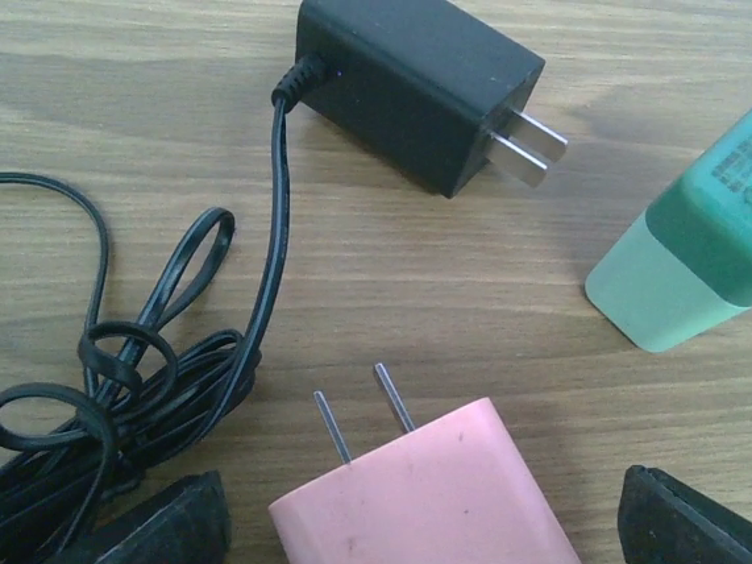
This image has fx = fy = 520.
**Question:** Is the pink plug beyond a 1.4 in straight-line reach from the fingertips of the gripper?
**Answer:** no

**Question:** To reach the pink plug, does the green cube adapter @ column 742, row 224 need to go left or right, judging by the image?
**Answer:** left

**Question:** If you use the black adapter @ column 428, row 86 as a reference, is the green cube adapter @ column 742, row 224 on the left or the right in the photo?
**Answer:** right

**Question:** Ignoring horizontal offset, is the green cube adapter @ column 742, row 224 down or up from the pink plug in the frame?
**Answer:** up

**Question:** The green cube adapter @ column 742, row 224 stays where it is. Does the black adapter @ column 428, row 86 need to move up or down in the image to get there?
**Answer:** down

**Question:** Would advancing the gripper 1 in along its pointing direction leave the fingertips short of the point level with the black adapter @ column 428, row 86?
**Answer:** yes

